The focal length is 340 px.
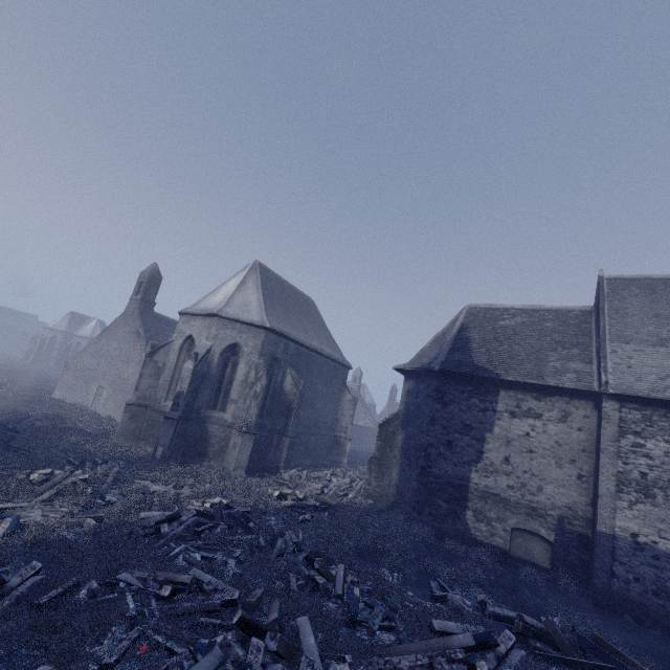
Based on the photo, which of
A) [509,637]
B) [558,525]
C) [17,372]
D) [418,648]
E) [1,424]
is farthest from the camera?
[17,372]

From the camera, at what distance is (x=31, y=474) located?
9.84m

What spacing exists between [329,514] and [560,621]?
7481 millimetres

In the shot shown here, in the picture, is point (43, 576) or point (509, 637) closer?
point (43, 576)

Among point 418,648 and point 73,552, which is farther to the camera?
point 73,552

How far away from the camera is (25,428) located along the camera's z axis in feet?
51.0

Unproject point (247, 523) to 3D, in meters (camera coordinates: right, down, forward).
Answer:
(-2.69, 5.83, 10.33)

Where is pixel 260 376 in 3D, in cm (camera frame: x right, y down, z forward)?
(-372, 205, 1664)

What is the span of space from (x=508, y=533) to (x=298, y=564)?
8.95 metres

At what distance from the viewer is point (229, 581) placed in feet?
23.3

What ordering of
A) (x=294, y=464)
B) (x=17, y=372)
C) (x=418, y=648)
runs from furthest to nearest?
(x=17, y=372) > (x=294, y=464) > (x=418, y=648)

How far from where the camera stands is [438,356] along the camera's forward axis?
16.7 meters

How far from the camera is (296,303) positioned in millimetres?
23688

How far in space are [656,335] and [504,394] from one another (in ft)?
20.0

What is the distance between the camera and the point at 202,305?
18.7 m

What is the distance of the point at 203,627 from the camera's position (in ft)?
18.5

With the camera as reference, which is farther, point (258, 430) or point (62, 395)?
point (62, 395)

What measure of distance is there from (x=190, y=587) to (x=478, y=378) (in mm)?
12891

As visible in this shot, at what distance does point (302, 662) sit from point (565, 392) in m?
13.0

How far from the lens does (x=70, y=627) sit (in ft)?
16.2

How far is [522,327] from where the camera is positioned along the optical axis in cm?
1666

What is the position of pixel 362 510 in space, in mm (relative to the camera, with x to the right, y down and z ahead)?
(1192, 7537, 14398)

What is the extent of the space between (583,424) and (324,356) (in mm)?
14533
